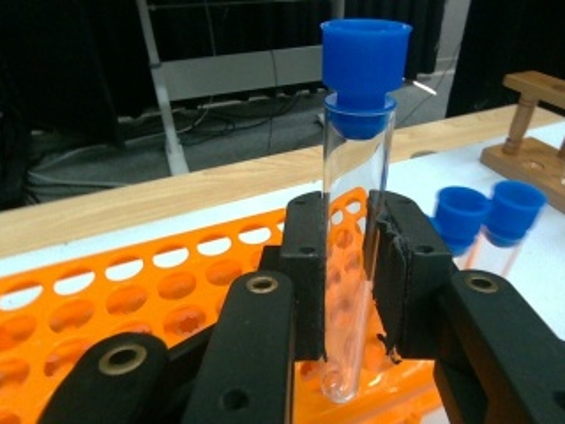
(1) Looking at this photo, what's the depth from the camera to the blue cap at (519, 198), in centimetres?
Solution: About 12.4cm
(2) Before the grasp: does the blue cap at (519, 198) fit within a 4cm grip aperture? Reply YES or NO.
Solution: YES
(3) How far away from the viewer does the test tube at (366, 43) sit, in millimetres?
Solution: About 55mm
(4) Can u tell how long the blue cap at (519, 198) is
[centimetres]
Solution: About 2.2cm
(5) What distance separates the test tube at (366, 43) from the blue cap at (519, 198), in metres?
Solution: About 0.094m
